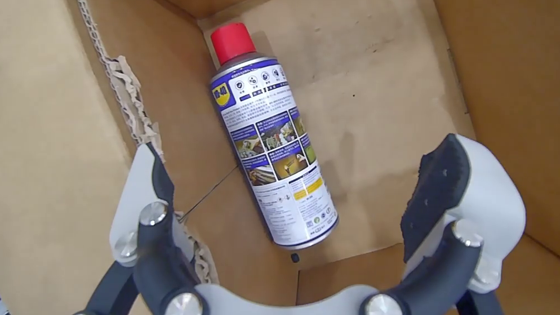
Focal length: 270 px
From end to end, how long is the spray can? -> 192 mm.
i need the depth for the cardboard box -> 157 mm.
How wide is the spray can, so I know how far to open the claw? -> 60 mm.
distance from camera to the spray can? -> 206 mm.
